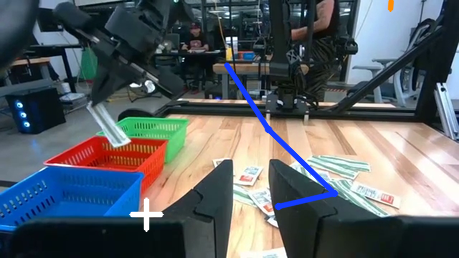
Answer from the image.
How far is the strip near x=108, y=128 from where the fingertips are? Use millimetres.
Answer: roughly 290 mm
